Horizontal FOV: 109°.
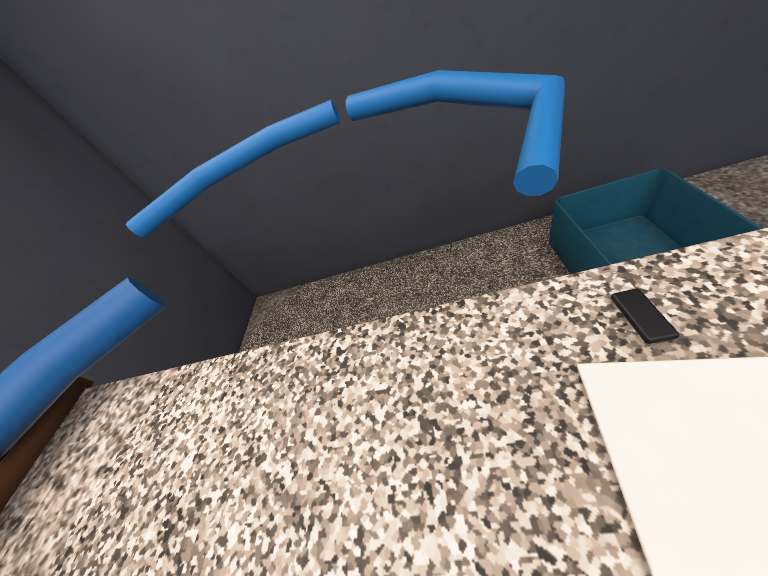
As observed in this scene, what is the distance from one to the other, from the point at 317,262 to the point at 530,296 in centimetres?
134.2

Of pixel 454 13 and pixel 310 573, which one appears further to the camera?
pixel 454 13

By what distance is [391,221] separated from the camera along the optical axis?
130.4cm

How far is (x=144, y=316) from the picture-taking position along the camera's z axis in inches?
12.58

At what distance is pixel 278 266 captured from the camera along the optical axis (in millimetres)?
1479

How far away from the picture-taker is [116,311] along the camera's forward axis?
300 mm

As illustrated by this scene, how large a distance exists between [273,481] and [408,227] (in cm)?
123.2

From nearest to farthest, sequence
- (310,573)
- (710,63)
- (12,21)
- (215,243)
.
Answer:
1. (310,573)
2. (12,21)
3. (710,63)
4. (215,243)

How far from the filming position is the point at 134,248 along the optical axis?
1.043 metres

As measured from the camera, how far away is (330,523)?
0.170m

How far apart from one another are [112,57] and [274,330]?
111.7 centimetres

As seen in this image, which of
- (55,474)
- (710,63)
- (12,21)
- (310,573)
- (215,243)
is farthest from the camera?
(215,243)

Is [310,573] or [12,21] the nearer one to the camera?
[310,573]

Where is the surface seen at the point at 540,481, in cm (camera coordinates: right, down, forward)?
(8.6, 10.6, 15.2)

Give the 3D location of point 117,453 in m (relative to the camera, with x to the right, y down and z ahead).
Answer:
(-0.248, 0.154, 0.256)

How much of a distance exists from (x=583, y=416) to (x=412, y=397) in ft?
0.345

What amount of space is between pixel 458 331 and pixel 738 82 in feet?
5.130

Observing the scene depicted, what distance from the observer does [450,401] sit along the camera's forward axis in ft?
0.632

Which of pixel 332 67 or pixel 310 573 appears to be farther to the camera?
pixel 332 67

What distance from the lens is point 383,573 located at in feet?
0.487

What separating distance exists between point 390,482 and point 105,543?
0.741 ft

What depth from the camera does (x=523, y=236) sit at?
1.294m

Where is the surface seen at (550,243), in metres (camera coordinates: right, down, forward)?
(0.724, -0.193, 1.200)
